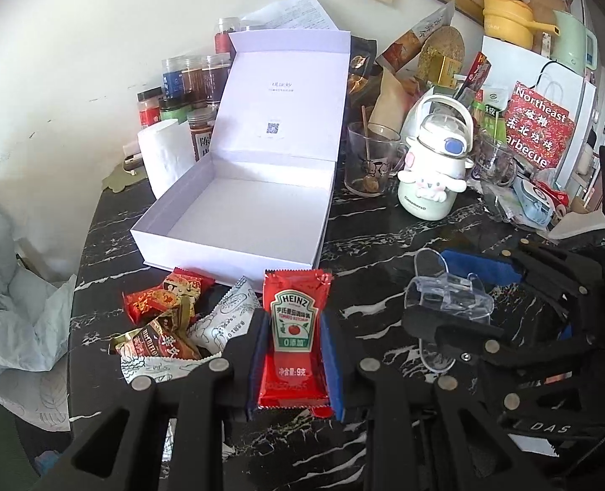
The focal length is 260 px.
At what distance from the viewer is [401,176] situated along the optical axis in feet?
1.118

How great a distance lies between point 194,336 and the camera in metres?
0.212

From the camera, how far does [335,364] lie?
7.9cm

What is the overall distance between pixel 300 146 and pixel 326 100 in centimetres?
9.5

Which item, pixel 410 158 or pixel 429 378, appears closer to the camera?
pixel 429 378

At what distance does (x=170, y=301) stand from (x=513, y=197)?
65.3 cm

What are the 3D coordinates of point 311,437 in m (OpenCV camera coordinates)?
(0.009, 0.162, 0.173)

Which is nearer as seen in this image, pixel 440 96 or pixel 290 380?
pixel 290 380

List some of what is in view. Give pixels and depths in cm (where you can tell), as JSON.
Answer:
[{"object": "red ketchup packet", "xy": [294, 334], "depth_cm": 11.8}, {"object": "open white box", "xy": [238, 212], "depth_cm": 37.7}, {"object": "clear stand", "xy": [445, 296]}, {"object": "paper roll", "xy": [165, 158], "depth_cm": 34.6}]

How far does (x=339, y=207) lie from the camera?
1.314ft

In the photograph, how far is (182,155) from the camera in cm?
36.4

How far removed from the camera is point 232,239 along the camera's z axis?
1.096 feet

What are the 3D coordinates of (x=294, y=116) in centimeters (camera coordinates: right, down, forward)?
(-1.2, -21.6, 39.1)

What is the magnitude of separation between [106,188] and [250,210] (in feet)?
1.219

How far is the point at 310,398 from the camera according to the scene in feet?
0.319

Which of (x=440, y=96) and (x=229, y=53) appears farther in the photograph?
(x=229, y=53)

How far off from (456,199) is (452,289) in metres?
0.405

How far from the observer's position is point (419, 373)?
0.703 ft
